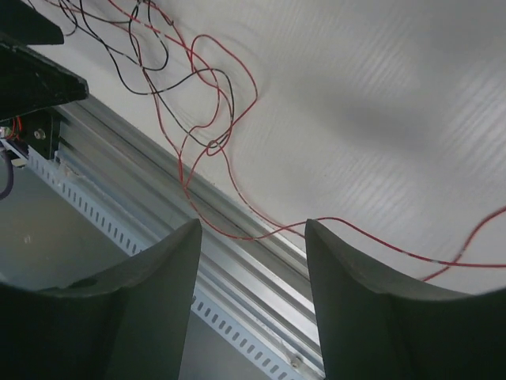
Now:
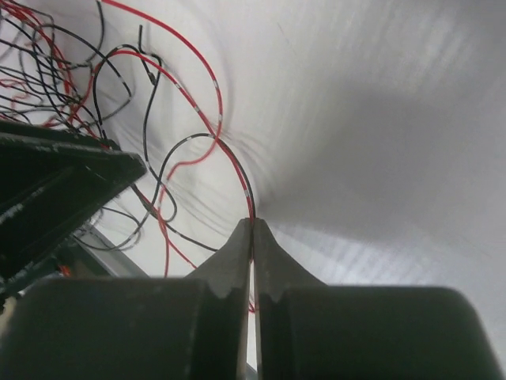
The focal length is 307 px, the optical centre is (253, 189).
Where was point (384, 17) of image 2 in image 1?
out of view
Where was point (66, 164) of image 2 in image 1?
moved
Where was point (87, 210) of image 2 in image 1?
moved
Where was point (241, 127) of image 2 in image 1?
out of view
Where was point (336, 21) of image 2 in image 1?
out of view
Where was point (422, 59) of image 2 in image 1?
out of view
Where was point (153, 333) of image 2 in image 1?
on the gripper
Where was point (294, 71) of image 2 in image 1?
out of view
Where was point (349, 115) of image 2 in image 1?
out of view
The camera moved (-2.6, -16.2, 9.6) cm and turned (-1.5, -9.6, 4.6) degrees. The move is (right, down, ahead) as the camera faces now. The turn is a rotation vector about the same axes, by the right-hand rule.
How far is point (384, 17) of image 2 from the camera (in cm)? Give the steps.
In image 1: out of view, so can't triangulate
Depth by eye ~ 9.8 cm
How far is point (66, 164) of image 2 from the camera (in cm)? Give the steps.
In image 1: it moved, so can't triangulate
Depth by eye ~ 13.9 cm
